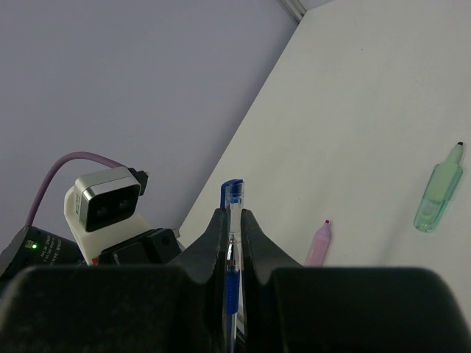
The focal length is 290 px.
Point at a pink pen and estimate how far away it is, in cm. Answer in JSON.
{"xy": [322, 237], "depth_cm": 40.2}
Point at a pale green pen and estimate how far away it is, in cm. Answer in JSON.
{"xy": [447, 173], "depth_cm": 32.2}
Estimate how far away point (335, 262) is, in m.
0.380
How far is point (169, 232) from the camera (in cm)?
23.8
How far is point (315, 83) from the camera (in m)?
0.595
